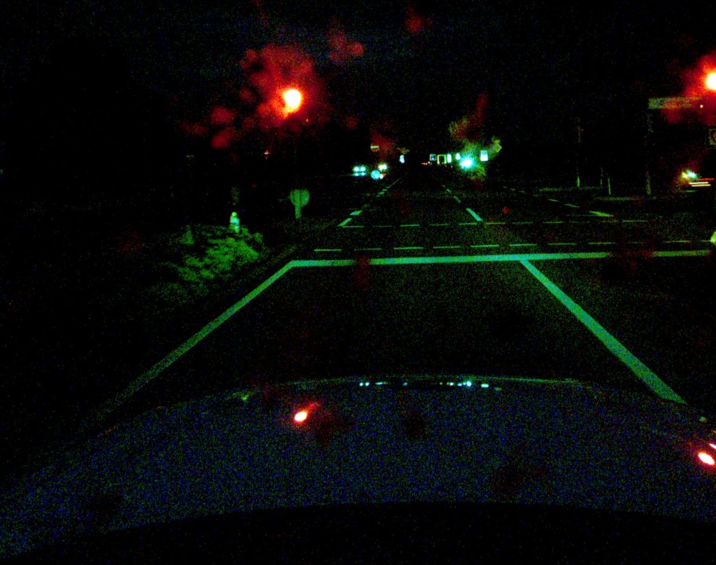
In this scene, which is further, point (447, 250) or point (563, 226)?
point (563, 226)

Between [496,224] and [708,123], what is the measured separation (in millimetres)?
5942

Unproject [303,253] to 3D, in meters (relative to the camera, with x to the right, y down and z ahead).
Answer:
(-0.91, -0.49, 9.81)

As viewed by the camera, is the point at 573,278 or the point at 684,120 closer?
the point at 573,278

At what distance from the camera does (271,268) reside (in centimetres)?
855

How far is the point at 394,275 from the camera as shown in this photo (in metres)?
7.66

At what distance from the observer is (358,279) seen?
7505 mm

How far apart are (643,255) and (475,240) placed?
3153mm

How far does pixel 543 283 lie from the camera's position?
6.96 metres

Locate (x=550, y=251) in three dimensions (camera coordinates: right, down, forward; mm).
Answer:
(3130, -471, 9076)

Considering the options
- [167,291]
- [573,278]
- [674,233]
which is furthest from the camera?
[674,233]

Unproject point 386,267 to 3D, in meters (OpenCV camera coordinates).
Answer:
(0.41, -0.22, 8.31)

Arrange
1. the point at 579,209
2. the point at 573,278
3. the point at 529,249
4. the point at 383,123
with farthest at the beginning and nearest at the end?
1. the point at 383,123
2. the point at 579,209
3. the point at 529,249
4. the point at 573,278

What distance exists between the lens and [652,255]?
8398 mm

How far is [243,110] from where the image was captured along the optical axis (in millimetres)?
39041

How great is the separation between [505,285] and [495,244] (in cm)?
347

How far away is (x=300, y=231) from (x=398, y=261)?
4793 millimetres

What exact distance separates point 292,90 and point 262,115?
2685 centimetres

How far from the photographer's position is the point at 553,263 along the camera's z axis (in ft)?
26.3

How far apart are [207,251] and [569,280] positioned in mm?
4856

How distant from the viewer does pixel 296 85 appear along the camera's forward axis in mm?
14412

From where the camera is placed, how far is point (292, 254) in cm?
974

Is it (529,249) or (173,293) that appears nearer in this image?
(173,293)
